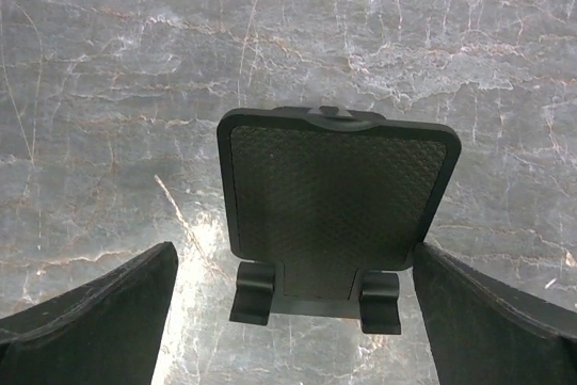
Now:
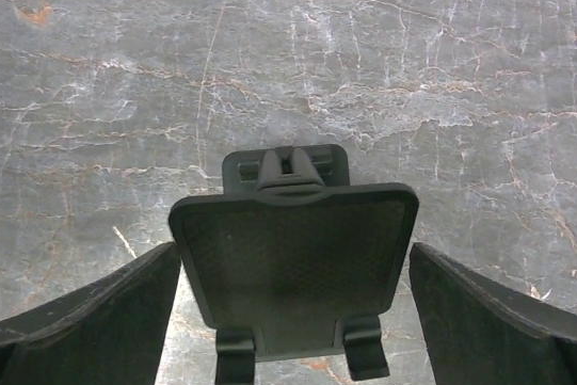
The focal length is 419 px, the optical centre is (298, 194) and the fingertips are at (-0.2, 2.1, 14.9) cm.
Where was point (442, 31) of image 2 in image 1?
out of view
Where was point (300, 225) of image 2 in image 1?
[341, 153]
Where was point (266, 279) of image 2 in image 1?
[297, 209]
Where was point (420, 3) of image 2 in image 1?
out of view
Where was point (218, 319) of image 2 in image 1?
[244, 248]
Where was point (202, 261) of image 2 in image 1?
[241, 179]
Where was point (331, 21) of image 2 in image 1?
out of view
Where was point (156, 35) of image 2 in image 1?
out of view
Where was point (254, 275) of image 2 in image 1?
[287, 202]
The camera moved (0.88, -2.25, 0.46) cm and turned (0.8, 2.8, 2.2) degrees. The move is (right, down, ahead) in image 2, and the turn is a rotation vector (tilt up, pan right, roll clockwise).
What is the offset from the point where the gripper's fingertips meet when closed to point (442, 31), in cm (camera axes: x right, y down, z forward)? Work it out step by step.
Match in image 1: out of view, so can't triangulate
Depth ~ 24.9 cm
Right of the camera = (x - centre x) * depth / focal length = (442 - 298) * 24.9 / 419 = 8.6 cm
Down from the camera = (y - centre y) * depth / focal length = (31 - 194) * 24.9 / 419 = -9.7 cm
From the fingertips = (right, down, depth) - fingertips = (8.6, -9.7, 24.9) - (-0.2, 2.1, 14.9) = (8.8, -11.8, 10.0) cm
Between the fingers? no
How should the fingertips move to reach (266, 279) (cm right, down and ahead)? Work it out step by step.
Match in image 1: (297, 209)
Lens distortion: small
With the camera's turn undone = (297, 209) rotated by (-0.8, -2.8, -2.2) degrees = (277, 215)
Shift in y = 215 - 279 = -64 px
Pixels from centre = 215 - 194 = 21 px
Depth = (focal length * move down - pixels from centre * move ahead) / shift = (419 * (-2.25) - 21 * 0.46) / (-64) = (-942.75 - 9.66) / (-64) = -952.41 / (-64) = 14.9 cm
Right of the camera = (x - centre x) * depth / focal length = (266 - 298) * 14.9 / 419 = -1.1 cm
Down from the camera = (y - centre y) * depth / focal length = (279 - 194) * 14.9 / 419 = 3.0 cm
From the fingertips = (right, down, depth) - fingertips = (-1.1, 3.0, 14.9) - (-0.2, 2.1, 14.9) = (-0.9, 0.9, 0.0) cm
Between the fingers? yes
